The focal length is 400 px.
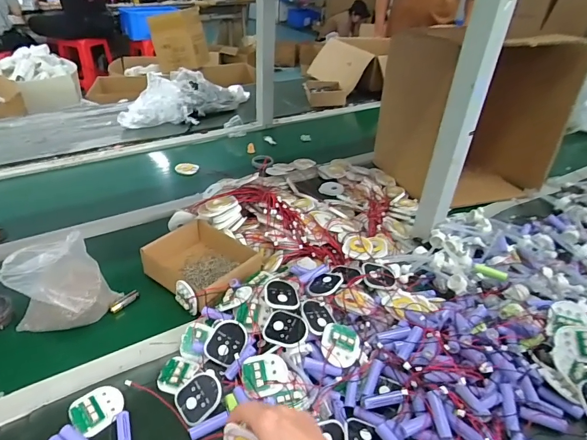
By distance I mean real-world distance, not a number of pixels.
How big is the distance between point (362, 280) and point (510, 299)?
0.218 metres

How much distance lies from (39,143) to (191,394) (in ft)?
3.014

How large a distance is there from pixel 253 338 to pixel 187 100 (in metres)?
0.923

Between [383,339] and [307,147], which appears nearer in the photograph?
[383,339]

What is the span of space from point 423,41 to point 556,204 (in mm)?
425

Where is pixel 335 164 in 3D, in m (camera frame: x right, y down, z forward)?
(0.104, -0.141, 1.010)

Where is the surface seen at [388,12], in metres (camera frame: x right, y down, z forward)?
(0.466, -1.028, 1.991)

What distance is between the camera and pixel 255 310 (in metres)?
0.562

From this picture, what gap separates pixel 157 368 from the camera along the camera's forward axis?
1.710 ft

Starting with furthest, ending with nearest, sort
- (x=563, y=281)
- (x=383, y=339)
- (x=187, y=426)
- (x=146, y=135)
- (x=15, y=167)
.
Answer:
(x=146, y=135) → (x=15, y=167) → (x=563, y=281) → (x=383, y=339) → (x=187, y=426)

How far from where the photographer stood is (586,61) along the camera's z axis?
29.55 inches

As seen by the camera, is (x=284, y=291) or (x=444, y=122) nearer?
(x=284, y=291)

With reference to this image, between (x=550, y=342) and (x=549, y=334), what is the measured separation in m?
0.020

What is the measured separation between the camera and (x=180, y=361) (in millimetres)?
525

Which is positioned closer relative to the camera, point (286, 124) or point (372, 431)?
point (372, 431)

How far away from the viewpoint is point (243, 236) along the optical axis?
2.284ft

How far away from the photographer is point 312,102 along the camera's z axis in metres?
1.331

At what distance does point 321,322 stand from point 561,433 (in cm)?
30.1

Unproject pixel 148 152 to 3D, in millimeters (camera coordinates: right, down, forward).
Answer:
(-398, -184, 1068)

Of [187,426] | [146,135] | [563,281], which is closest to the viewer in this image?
[187,426]

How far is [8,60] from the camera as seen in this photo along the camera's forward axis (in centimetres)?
213.3

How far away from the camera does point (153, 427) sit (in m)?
0.458

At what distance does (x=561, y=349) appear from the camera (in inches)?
21.73
